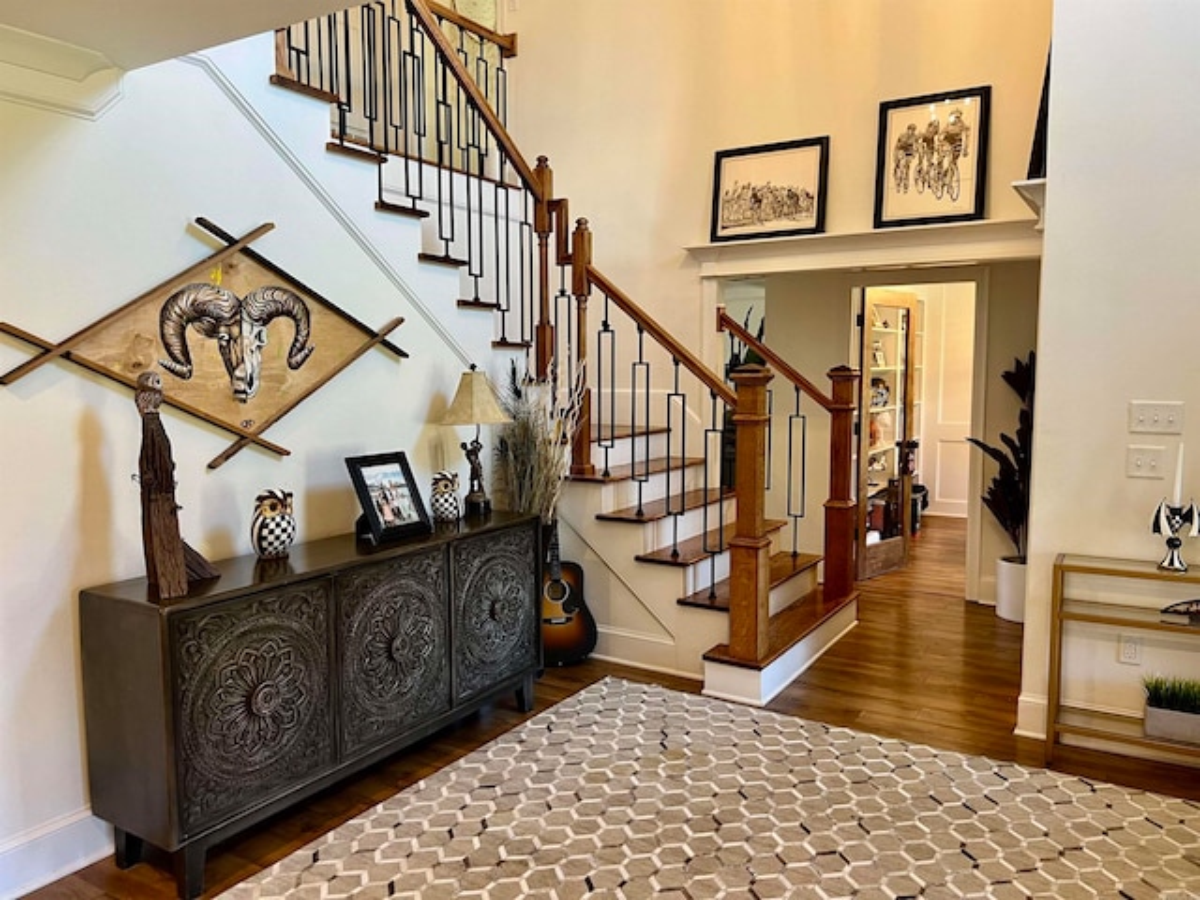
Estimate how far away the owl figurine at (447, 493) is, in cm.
344.1
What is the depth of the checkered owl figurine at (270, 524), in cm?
279.3
